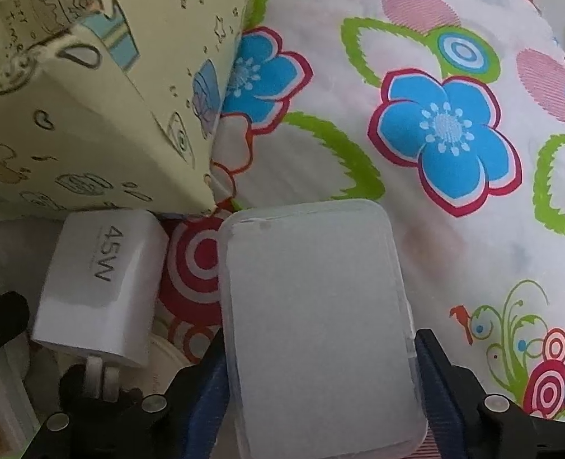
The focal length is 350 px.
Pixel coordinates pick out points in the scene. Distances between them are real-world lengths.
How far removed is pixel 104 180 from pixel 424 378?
0.119 meters

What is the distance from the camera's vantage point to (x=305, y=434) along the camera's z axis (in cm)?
8.7

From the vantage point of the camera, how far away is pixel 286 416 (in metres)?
0.090

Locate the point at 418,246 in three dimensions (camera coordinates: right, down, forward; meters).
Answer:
(0.057, 0.007, 0.138)

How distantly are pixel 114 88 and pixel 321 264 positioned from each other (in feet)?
0.256

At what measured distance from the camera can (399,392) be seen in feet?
0.296

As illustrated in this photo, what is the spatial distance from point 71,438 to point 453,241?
0.154 m

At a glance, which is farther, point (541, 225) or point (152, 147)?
point (541, 225)

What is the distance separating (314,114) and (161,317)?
0.385 feet

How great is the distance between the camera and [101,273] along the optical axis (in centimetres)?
11.3

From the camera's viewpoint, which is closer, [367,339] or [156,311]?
[367,339]

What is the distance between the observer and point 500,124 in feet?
0.502

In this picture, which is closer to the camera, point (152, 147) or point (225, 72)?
point (152, 147)

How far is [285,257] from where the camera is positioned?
10.9cm

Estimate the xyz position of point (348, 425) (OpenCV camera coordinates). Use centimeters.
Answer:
(1.8, 5.7, 8.7)

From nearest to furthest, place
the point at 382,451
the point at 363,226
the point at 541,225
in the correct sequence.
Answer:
the point at 382,451 → the point at 363,226 → the point at 541,225

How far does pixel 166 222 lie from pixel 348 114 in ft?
0.327

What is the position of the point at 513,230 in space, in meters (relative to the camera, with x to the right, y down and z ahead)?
(0.108, -0.001, 0.136)

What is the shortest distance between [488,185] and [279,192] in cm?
9.9

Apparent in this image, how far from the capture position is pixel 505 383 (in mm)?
115

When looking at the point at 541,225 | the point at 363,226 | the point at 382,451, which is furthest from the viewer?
the point at 541,225

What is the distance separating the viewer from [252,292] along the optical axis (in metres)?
0.105

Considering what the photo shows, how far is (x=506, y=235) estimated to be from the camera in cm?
13.5
